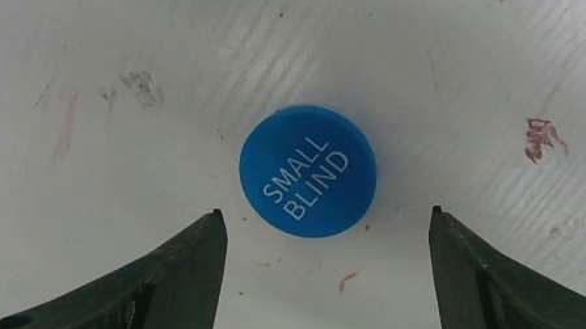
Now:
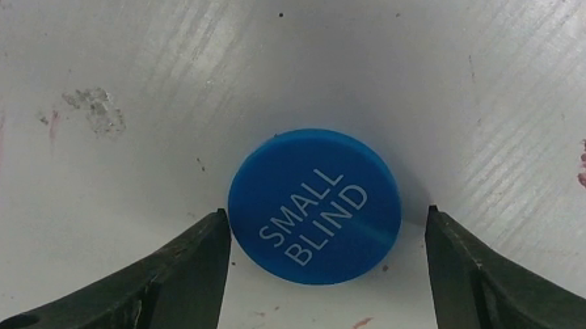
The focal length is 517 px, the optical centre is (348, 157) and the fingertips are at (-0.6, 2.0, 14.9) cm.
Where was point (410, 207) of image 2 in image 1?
[384, 172]
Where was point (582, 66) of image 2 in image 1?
[521, 56]
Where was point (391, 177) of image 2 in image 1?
[368, 147]
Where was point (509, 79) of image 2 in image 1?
[461, 67]
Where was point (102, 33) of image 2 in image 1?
[150, 29]
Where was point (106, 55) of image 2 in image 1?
[152, 46]
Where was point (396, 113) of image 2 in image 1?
[371, 94]
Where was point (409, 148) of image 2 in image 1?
[383, 123]
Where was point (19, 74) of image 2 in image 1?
[89, 60]
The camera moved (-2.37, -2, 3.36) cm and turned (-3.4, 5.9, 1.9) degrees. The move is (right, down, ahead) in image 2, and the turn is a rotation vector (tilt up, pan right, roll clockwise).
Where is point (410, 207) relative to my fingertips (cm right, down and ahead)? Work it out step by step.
In image 1: (384, 172)
Lens distortion: small
Without the rotation = (384, 172) rotated by (3.4, -5.9, -1.9) degrees = (331, 141)
Shift in x = 331 − 410 = -79 px
Pixels from centre = 331 − 348 = -17 px
Depth = (focal length × move right − pixels from centre × move ahead) ÷ shift = (517 × (-2.37) − (-17) × 3.36) ÷ (-79) = (-1225.29 − (-57.12)) ÷ (-79) = -1168.17 ÷ (-79) = 14.8 cm
Right of the camera = (x − centre x) × depth ÷ focal length = (410 − 348) × 14.8 ÷ 517 = 1.8 cm
Down from the camera = (y − centre y) × depth ÷ focal length = (207 − 157) × 14.8 ÷ 517 = 1.4 cm
Offset = (right, down, depth) − fingertips = (1.8, 1.4, 14.8) − (-0.6, 2.0, 14.9) = (2.4, -0.6, -0.1) cm
Between the fingers? maybe
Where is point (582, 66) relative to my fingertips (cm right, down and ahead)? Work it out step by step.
In image 1: (521, 56)
Lens distortion: small
Without the rotation = (521, 56) rotated by (3.4, -5.9, -1.9) degrees = (462, 22)
Shift in x = 462 − 582 = -120 px
Pixels from centre = 462 − 348 = 114 px
Depth = (focal length × move right − pixels from centre × move ahead) ÷ shift = (517 × (-2.37) − 114 × 3.36) ÷ (-120) = (-1225.29 − 383.04) ÷ (-120) = -1608.33 ÷ (-120) = 13.4 cm
Right of the camera = (x − centre x) × depth ÷ focal length = (582 − 348) × 13.4 ÷ 517 = 6.1 cm
Down from the camera = (y − centre y) × depth ÷ focal length = (66 − 157) × 13.4 ÷ 517 = -2.4 cm
Offset = (right, down, depth) − fingertips = (6.1, -2.4, 13.4) − (-0.6, 2.0, 14.9) = (6.7, -4.4, -1.5) cm
Between the fingers? no
